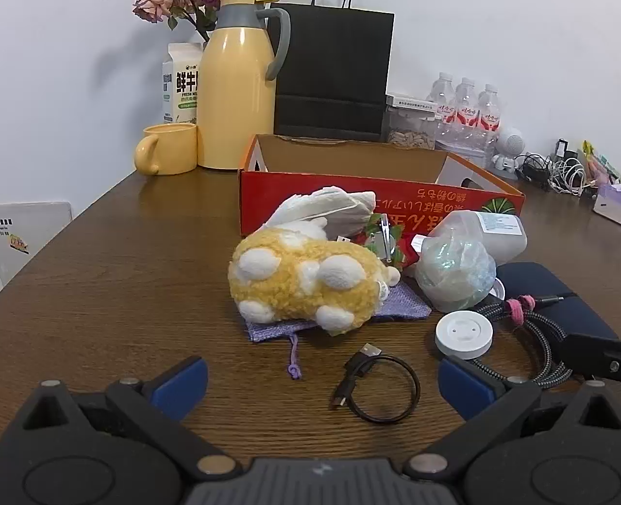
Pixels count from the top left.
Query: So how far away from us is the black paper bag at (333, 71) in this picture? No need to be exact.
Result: About 66cm.
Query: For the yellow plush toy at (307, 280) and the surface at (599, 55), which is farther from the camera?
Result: It's the surface at (599, 55).
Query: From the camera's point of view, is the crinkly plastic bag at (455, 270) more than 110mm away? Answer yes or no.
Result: Yes
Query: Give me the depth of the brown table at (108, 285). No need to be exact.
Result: The camera is 28cm from the brown table at (108, 285).
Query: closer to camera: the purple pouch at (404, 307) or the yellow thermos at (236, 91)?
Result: The closer one is the purple pouch.
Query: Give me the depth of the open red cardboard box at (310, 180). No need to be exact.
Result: 34cm or so.
